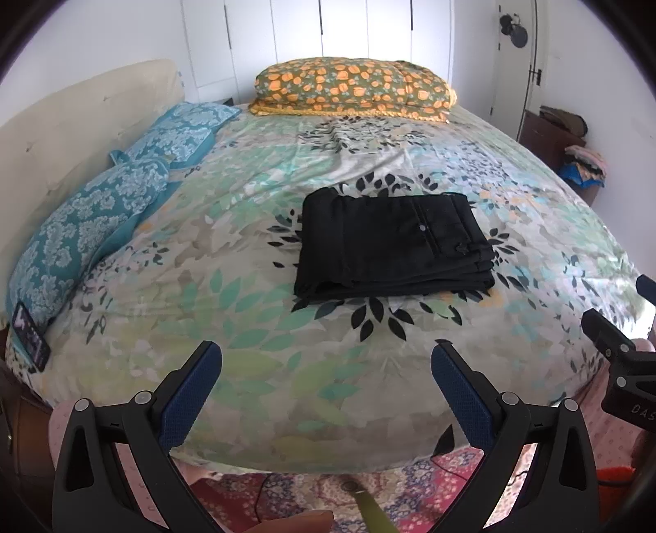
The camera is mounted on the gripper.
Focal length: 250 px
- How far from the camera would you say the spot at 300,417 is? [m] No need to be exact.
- 0.24m
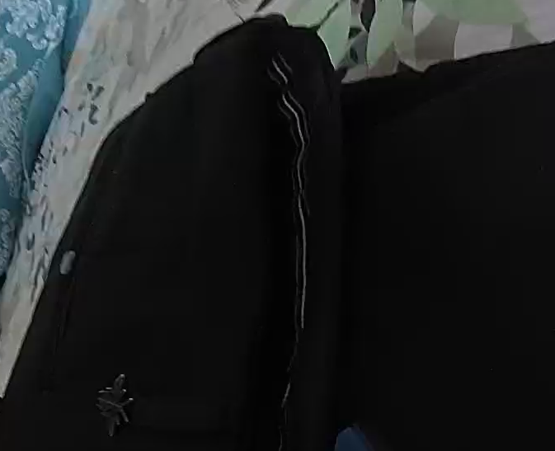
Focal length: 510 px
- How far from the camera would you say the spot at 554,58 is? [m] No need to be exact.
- 0.13m
